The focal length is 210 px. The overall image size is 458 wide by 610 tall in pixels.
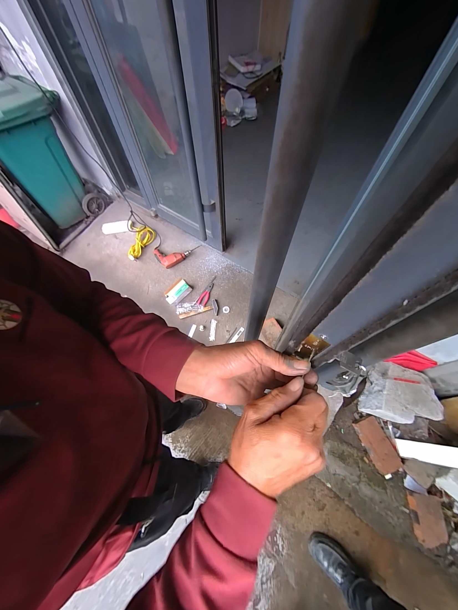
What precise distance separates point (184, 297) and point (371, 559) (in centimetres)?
135.7

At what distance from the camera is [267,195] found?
19.0 centimetres

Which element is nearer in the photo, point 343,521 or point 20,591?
point 20,591

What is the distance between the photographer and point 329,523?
2.901ft

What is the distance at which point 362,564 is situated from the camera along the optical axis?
2.644ft

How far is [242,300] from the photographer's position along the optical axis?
4.023 ft

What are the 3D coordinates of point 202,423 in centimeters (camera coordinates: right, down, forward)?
(-13.6, 60.0, 108.2)

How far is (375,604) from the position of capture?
62.7cm

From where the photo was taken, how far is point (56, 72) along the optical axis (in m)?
0.850

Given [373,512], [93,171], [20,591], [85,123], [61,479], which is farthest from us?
[93,171]

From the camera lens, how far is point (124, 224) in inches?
52.84

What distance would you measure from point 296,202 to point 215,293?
3.455 feet

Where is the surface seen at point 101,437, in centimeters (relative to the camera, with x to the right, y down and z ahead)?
(-13.9, 14.3, 23.1)

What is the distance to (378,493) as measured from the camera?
911 millimetres

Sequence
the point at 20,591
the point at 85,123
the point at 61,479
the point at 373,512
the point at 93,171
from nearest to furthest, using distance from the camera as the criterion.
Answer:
1. the point at 20,591
2. the point at 61,479
3. the point at 373,512
4. the point at 85,123
5. the point at 93,171

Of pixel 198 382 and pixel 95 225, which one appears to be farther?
pixel 95 225

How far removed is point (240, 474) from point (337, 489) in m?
1.062

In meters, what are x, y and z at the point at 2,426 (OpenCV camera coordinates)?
(-0.156, 0.084, 0.147)

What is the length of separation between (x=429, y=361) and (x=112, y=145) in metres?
1.820

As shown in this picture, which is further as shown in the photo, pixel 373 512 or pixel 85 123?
pixel 85 123

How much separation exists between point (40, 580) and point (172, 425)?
0.888 metres

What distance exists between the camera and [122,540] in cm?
33.9

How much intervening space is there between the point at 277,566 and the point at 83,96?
2062 millimetres
